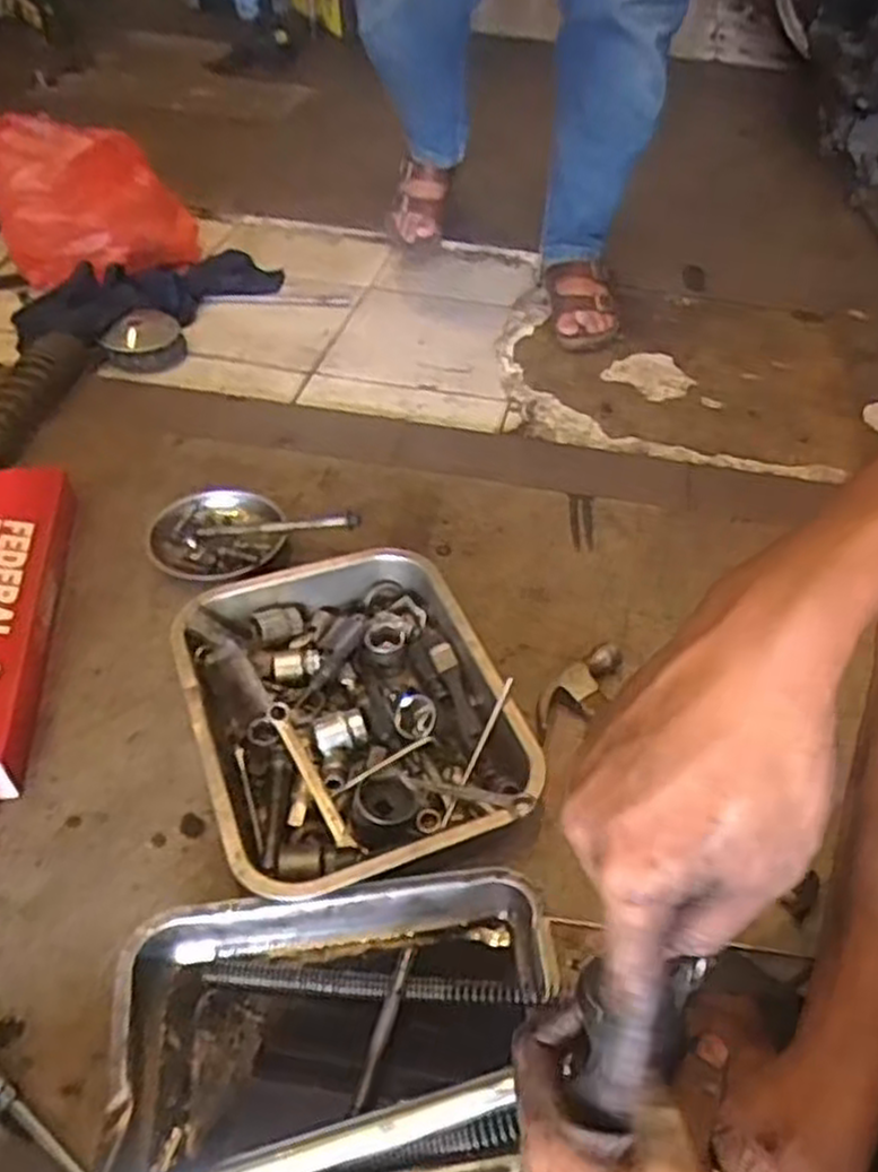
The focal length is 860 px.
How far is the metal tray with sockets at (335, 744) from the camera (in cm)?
79.6
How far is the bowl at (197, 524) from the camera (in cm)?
96.2
